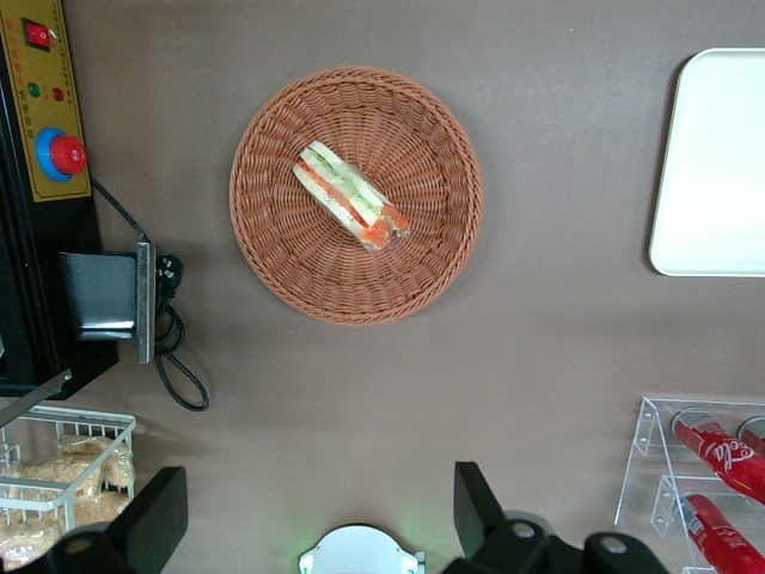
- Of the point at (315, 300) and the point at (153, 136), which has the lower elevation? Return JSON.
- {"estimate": "point at (153, 136)"}
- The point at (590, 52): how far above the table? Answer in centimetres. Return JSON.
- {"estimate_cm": 0.0}
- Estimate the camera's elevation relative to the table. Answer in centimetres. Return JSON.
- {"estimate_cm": 59.9}
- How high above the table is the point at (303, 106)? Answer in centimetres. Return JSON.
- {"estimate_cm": 4.0}
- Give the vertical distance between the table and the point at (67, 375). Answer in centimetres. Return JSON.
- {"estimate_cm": 11.8}
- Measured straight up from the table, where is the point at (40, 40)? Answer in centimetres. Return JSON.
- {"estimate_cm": 7.1}
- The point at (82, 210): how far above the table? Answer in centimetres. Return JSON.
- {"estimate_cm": 4.2}
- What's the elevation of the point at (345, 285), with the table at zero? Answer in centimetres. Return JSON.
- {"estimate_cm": 2.3}
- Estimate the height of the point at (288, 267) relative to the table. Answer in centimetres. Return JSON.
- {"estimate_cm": 3.2}
